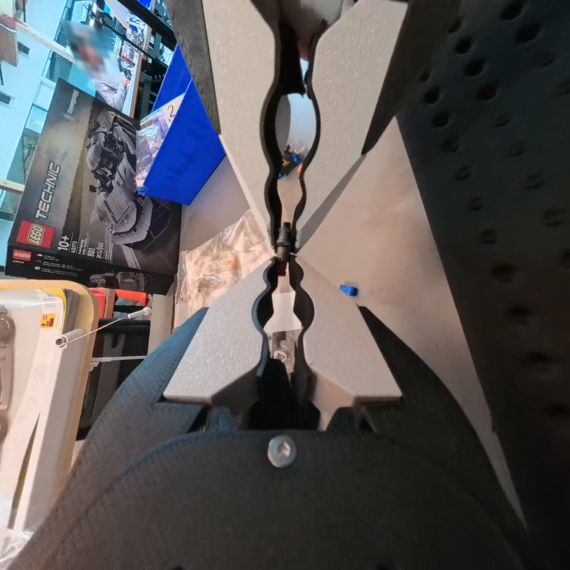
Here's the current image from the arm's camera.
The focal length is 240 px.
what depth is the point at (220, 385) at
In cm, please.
~6.5 cm.
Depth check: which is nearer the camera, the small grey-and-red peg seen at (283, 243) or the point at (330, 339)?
The point at (330, 339).
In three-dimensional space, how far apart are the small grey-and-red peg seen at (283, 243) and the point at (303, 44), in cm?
~8.6 cm.
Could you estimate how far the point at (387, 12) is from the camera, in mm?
~71 mm.
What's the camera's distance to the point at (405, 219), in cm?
~18.7 cm.
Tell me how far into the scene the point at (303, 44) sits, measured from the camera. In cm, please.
~10.3 cm.
